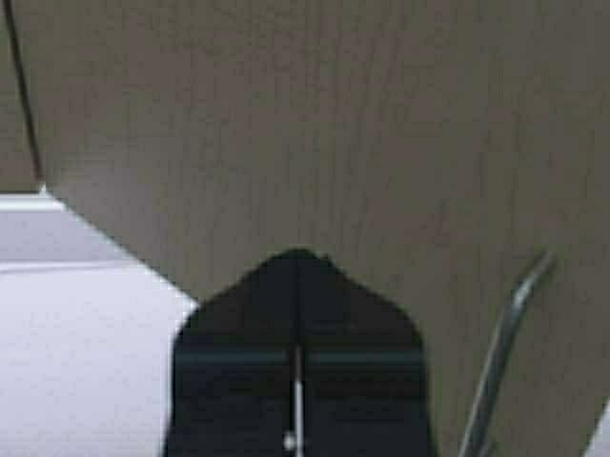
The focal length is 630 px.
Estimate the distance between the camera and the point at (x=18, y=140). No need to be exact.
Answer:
Around 53 centimetres.
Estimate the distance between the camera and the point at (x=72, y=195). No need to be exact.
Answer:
Around 53 centimetres.
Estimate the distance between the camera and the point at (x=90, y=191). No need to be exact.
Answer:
Around 49 centimetres.
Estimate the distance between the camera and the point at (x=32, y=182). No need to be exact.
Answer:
Around 56 centimetres.
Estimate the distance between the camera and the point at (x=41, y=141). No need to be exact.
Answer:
Around 53 centimetres.
